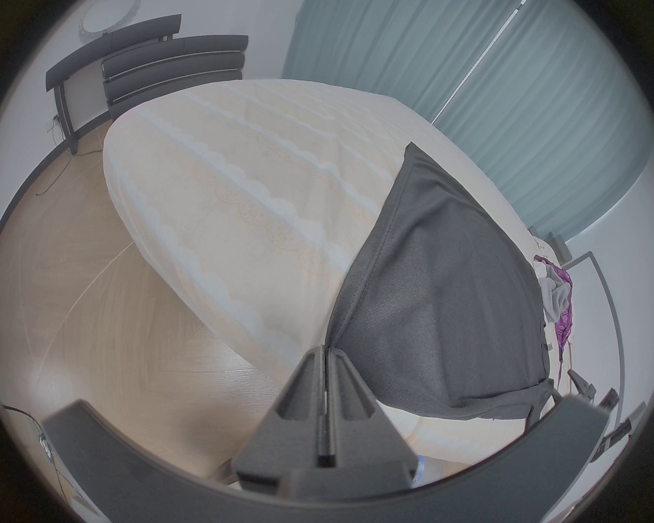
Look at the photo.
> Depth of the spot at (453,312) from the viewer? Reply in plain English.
Seen from the camera, the spot at (453,312) lies at a depth of 14.4cm.
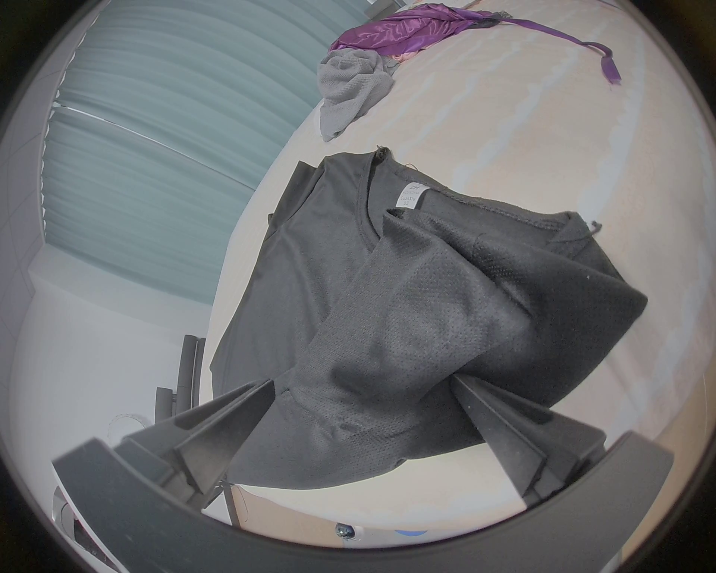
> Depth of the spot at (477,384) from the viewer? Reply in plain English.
Seen from the camera, the spot at (477,384) lies at a depth of 7.0cm.
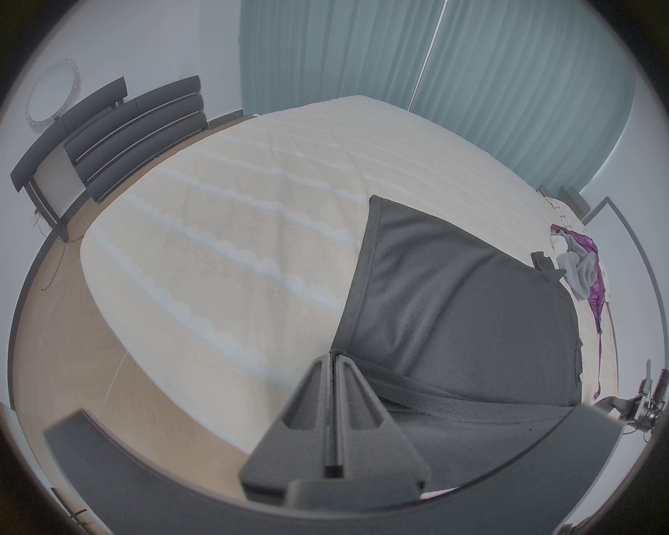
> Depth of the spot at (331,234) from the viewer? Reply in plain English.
Seen from the camera, the spot at (331,234) lies at a depth of 20.5cm.
